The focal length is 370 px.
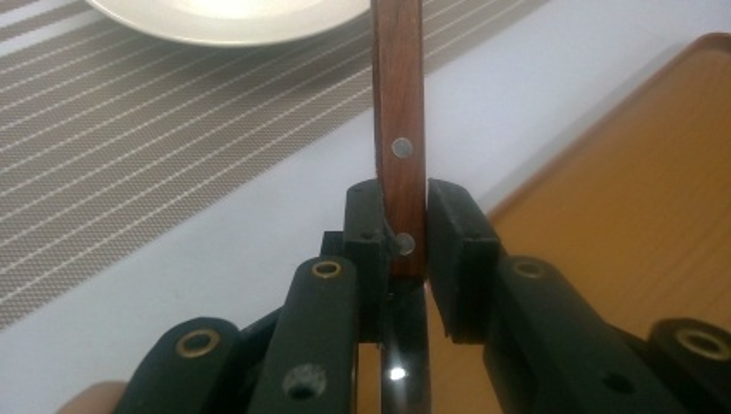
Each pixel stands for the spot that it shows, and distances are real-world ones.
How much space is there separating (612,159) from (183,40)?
247mm

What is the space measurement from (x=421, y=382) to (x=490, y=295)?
0.098ft

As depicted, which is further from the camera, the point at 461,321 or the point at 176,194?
the point at 176,194

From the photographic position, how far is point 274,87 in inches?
8.76

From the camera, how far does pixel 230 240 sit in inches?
7.18

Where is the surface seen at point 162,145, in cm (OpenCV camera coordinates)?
(-10.8, -3.3, 20.0)

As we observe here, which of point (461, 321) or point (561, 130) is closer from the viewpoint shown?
point (461, 321)

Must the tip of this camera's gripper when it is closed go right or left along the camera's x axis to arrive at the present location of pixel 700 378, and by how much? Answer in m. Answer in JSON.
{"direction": "right", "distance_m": 0.037}

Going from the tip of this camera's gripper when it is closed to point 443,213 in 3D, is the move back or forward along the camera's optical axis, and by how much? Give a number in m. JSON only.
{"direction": "back", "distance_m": 0.023}

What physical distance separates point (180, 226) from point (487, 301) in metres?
0.156

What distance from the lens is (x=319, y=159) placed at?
8.09 inches

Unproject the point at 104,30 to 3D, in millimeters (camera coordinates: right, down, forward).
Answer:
(-161, -109, 229)

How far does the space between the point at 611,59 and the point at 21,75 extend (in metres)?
0.373

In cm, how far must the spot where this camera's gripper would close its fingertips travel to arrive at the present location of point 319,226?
8.4

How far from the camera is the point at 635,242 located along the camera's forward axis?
0.651 ft

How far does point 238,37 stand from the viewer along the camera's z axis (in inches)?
7.71

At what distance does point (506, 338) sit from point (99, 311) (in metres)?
0.173

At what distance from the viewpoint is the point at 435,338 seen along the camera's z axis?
17.1 centimetres

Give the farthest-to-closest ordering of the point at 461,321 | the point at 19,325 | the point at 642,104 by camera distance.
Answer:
the point at 642,104
the point at 19,325
the point at 461,321

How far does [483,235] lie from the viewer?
0.079 meters

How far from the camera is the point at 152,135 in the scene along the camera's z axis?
0.663ft

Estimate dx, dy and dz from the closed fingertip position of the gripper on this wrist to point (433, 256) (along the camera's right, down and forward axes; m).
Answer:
(0.007, 0.006, -0.016)

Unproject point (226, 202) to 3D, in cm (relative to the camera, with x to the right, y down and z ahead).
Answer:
(-7.0, -0.2, 19.0)

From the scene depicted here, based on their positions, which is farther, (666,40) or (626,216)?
(666,40)

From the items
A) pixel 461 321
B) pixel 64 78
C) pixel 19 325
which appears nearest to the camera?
pixel 461 321

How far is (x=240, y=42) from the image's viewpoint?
0.190m

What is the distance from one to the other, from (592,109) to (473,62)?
8.2 cm
